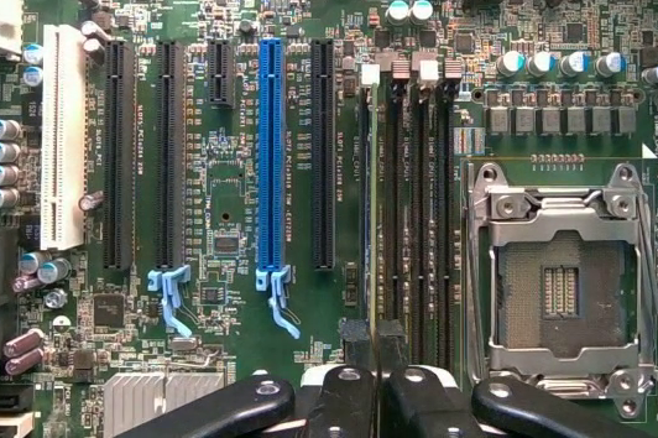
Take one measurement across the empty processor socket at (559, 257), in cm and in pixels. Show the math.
Physical size ~ 7.6 cm
Endpoints: (554, 186), (570, 377)
Size in the image = sqrt((570 - 554)**2 + (377 - 186)**2) = 192 px
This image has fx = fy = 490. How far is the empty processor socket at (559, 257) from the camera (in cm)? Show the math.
Distance = focal length * physical size / size in the image = 490 * 7.6 / 192 = 19.4 cm
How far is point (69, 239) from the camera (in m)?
0.187
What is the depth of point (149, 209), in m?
0.197
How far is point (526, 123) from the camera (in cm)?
19.4
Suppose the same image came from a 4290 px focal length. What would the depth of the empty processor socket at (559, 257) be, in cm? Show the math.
Distance = focal length * physical size / size in the image = 4290 * 7.6 / 192 = 169.8 cm
